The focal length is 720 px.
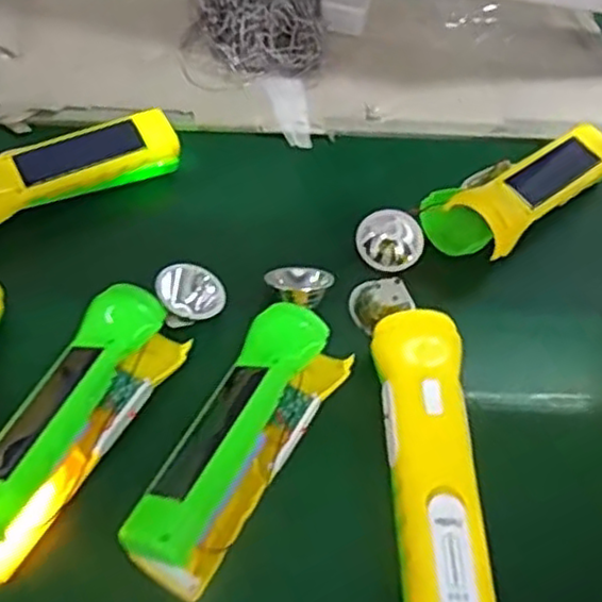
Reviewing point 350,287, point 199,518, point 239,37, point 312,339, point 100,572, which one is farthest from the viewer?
point 239,37

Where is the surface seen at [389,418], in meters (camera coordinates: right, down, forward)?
(0.050, 0.066, 0.427)

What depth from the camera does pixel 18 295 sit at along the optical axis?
0.477 m

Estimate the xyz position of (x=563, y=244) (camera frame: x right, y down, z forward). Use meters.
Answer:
(0.189, -0.043, 0.544)

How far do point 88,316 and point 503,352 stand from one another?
0.870 ft

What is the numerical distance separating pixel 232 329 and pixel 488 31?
1.303 feet

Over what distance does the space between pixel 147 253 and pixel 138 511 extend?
0.199m

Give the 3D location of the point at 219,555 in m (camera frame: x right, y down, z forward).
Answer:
(-0.043, 0.130, 0.386)

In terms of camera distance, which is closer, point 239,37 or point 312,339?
point 312,339

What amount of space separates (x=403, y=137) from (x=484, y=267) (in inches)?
5.35

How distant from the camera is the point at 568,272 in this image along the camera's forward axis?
0.532m

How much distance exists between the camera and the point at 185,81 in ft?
1.931

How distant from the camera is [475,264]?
0.520 m

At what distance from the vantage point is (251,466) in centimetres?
40.4

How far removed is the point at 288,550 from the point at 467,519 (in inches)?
3.83

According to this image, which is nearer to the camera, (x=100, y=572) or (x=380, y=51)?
(x=100, y=572)

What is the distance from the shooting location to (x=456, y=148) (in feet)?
1.936

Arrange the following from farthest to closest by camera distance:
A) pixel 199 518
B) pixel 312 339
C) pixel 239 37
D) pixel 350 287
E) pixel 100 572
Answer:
pixel 239 37 → pixel 350 287 → pixel 312 339 → pixel 100 572 → pixel 199 518

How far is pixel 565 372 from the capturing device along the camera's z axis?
478mm

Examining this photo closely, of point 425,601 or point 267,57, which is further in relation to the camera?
point 267,57

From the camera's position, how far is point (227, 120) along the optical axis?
22.77 inches

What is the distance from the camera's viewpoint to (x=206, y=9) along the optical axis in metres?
0.624

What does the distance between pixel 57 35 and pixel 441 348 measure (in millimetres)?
432
